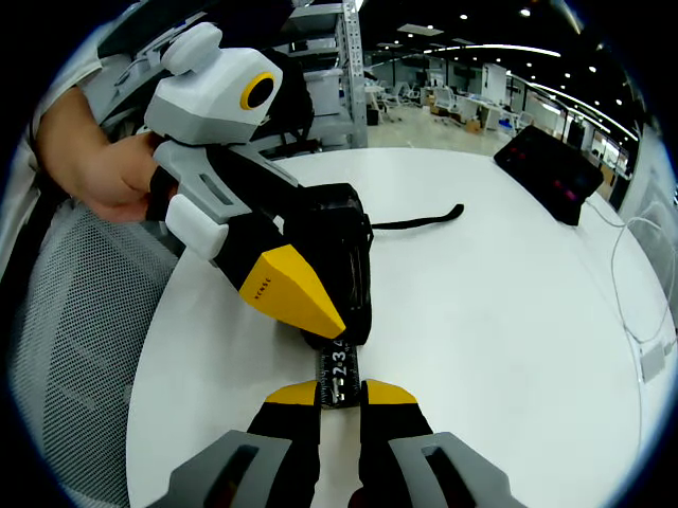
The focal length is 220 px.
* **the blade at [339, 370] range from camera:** 114 mm.
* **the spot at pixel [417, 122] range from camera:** 3017 mm.
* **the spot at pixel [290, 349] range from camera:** 151 mm.
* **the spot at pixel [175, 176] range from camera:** 87 mm.
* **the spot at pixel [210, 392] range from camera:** 128 mm.
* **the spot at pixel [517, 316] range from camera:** 145 mm.
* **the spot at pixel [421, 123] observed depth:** 2974 mm.
